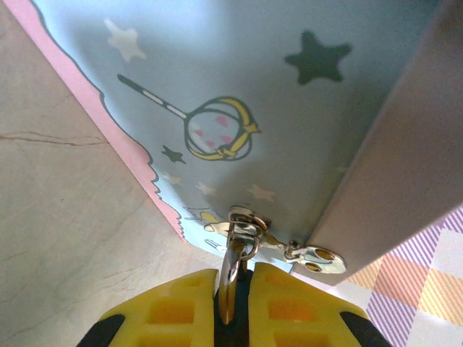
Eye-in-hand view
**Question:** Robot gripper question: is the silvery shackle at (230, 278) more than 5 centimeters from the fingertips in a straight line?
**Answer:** No

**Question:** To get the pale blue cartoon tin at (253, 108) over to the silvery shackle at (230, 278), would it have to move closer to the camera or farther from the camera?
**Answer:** Farther

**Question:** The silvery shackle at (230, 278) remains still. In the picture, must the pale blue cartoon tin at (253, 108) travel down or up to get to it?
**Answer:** Down

